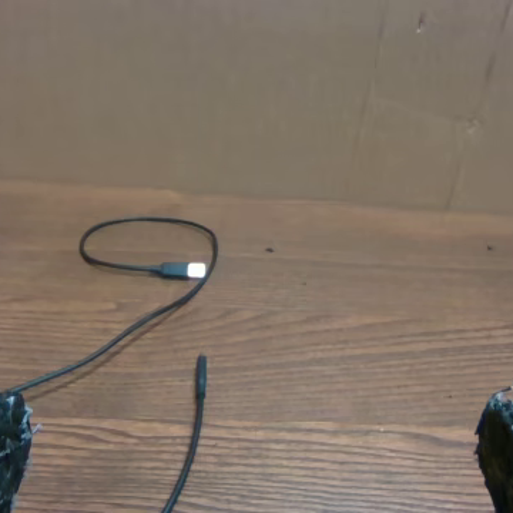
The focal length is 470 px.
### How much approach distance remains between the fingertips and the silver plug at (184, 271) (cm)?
31.4cm ahead.

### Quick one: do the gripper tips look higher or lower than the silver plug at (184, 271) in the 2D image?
The gripper tips are lower in the 2D image.

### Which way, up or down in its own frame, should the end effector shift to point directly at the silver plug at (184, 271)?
You'd move down.

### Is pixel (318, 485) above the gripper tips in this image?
No.

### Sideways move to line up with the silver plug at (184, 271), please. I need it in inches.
From here, 2.9in left.

